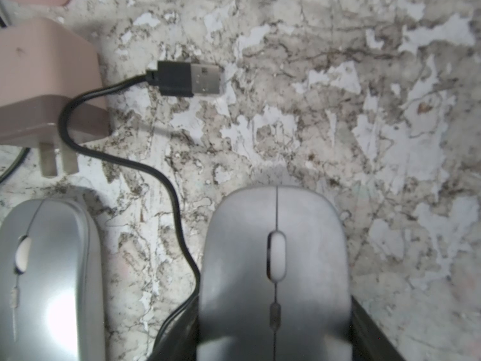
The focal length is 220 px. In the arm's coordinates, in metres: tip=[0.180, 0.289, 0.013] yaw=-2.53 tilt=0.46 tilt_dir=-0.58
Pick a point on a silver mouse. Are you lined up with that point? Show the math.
Silver mouse: pixel (44, 278)
Going straight down, the gripper lands at: (273, 298)
Offset right in the image ≈ -0.104 m
Offset up in the image ≈ 0.010 m
Image right, in the arm's axes = (cos(yaw), sin(yaw)) = (cos(-2.53), sin(-2.53)) = (-0.819, -0.574)
Image up, in the arm's axes = (-sin(yaw), cos(yaw)) = (0.574, -0.819)
Move = offset right × image right + offset up × image up = -0.104 × (-0.819, -0.574) + 0.010 × (0.574, -0.819) = (0.091, 0.052) m
Target = tip + move = (0.180, 0.289) + (0.091, 0.052) = (0.271, 0.341) m
Distance to move = √(0.091² + 0.052²) = 0.105 m
Lined up (within 0.02 m)? 0.105 ≥ 0.02, so no
